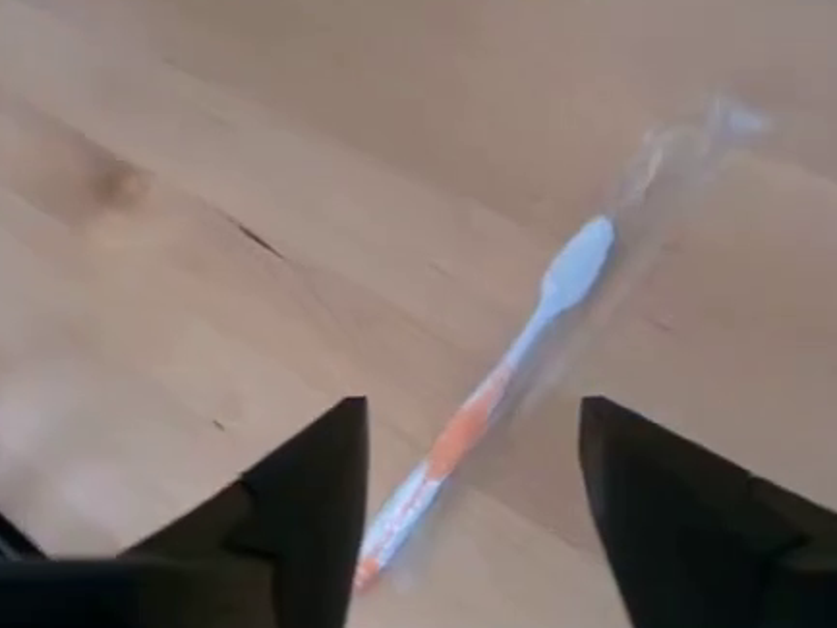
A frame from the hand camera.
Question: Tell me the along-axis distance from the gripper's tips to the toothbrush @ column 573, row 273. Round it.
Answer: 9 centimeters in the pointing direction.

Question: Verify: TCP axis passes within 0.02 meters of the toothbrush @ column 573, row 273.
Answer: no

